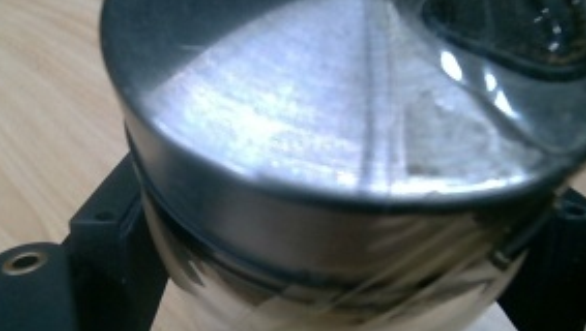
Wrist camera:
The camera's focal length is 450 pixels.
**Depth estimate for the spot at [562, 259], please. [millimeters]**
74 mm

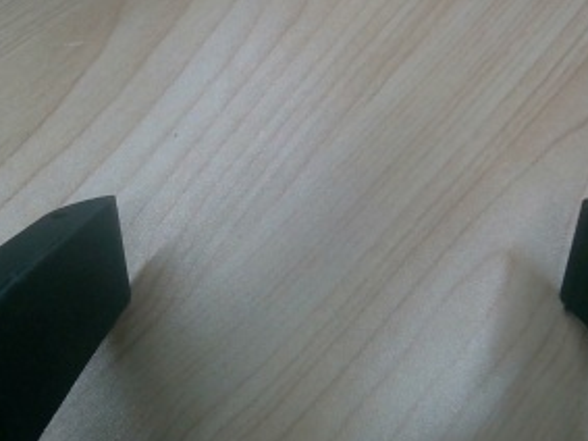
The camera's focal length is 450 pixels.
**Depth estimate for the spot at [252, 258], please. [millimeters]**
127 mm

